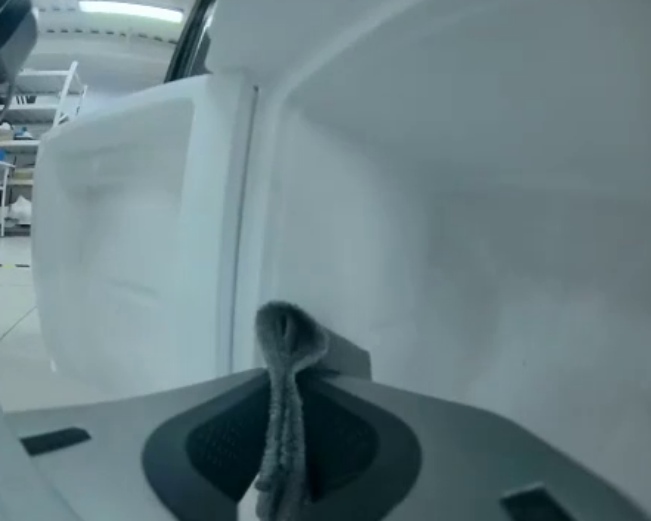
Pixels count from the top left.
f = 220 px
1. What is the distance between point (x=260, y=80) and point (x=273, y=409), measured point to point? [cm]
roughly 17.6 cm
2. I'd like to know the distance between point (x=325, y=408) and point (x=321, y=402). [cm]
roughly 0.3 cm
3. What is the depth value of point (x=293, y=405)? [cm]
roughly 8.5 cm
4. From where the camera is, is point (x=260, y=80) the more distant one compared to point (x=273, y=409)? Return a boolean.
true
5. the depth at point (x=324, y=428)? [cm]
roughly 7.5 cm
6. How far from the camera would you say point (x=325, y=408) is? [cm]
roughly 7.6 cm
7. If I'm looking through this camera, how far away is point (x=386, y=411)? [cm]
roughly 6.6 cm
